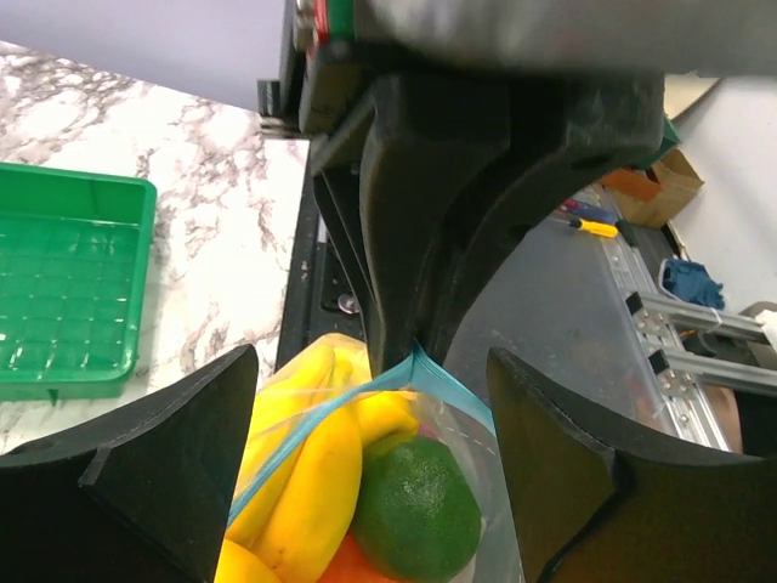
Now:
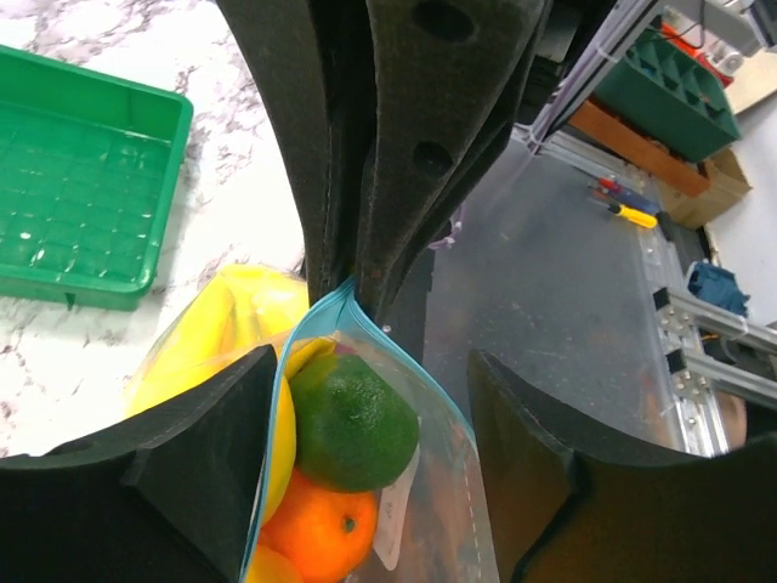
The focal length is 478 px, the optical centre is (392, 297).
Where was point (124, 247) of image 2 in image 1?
[103, 334]
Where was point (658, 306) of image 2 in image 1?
[633, 311]
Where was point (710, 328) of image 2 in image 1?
[686, 324]
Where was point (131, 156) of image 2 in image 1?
[101, 243]
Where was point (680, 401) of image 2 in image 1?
[670, 400]
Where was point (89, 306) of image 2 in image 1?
[73, 399]
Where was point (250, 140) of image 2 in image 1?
[216, 211]
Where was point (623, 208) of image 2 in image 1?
[583, 222]
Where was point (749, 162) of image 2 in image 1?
[695, 159]
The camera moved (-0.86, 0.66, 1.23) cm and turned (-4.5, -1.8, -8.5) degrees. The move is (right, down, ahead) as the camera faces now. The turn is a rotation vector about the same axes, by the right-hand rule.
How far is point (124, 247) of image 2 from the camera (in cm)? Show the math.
Same point in image 1: (103, 334)
Lens distortion: small
Without the rotation = (103, 334) rotated by (4.5, 1.8, 8.5) degrees = (123, 255)
Parallax in y = 255 - 247 = 8 px, too small to triangulate
Estimated depth ≈ 45.6 cm
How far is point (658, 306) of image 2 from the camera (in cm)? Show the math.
Same point in image 1: (633, 311)
Lens distortion: small
Without the rotation = (633, 311) rotated by (4.5, 1.8, 8.5) degrees = (650, 311)
Parallax in x = 650 - 658 = -8 px, too small to triangulate
Estimated depth ≈ 73.7 cm
